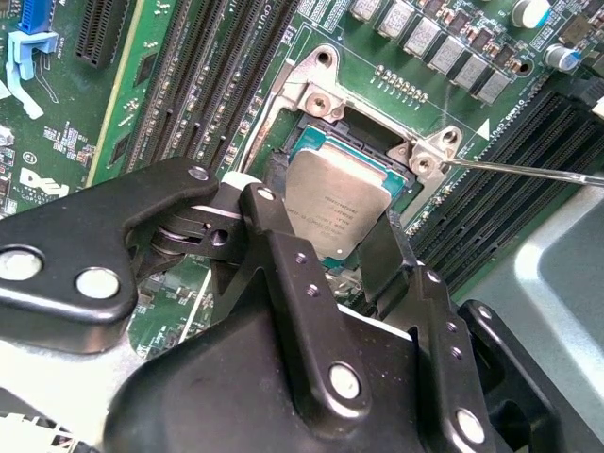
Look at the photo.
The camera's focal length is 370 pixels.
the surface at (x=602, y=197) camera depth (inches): 6.0
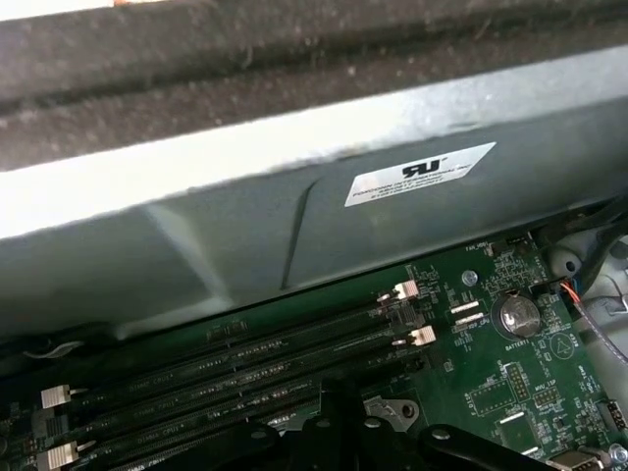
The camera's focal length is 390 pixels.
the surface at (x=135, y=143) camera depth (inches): 1.2
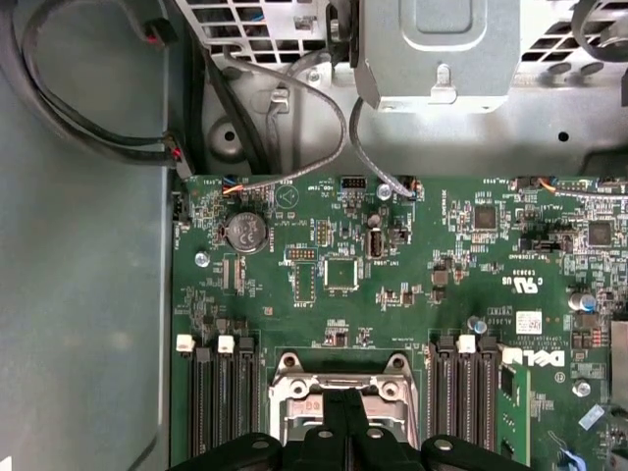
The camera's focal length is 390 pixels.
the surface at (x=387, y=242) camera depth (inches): 7.9
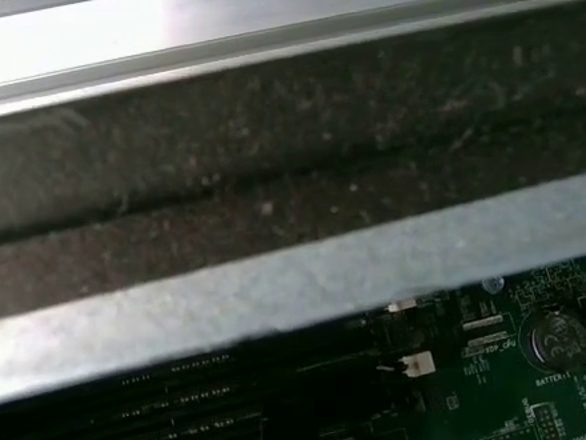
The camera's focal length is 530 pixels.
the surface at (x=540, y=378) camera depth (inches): 7.5
